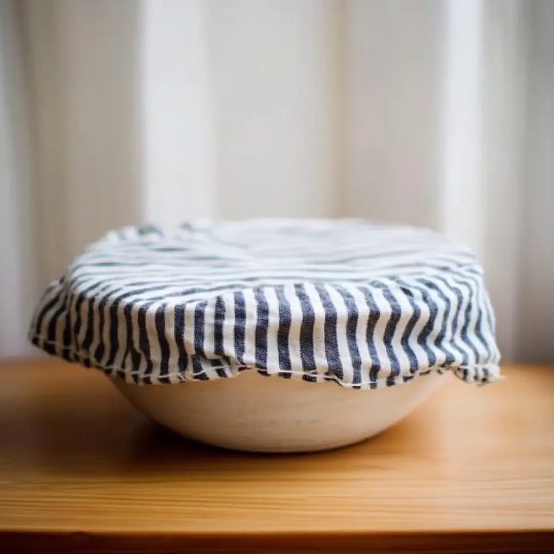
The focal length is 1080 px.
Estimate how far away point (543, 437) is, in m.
0.664
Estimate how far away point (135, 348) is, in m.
0.569
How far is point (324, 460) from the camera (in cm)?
61.9
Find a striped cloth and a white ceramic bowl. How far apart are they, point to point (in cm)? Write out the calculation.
Striped cloth: pixel (272, 305), depth ≈ 55.8 cm
White ceramic bowl: pixel (276, 411), depth ≈ 57.9 cm
Offset across the image ≈ 5.7 cm
Depth offset = 57.9 − 55.8 = 2.1 cm
Total distance = √(offset across the image² + depth offset²) = √(5.7² + 2.1²) = 6.1 cm
